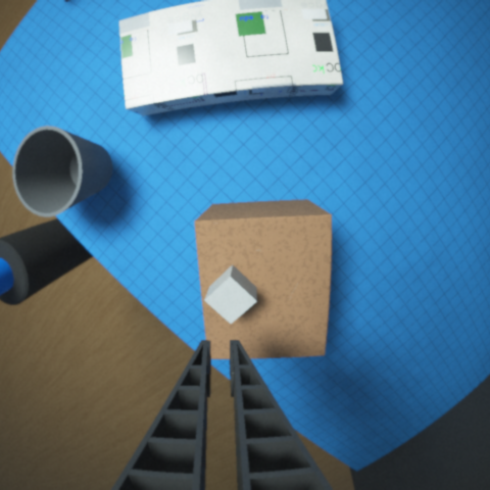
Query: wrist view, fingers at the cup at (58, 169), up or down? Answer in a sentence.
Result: In my own camera frame, to point at the cup at (58, 169) I have to go up.
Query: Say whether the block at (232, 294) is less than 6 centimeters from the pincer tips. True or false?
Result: True.
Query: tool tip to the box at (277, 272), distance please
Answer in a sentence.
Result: The gap between the jaw tips and the box at (277, 272) is about 7.7 centimeters.
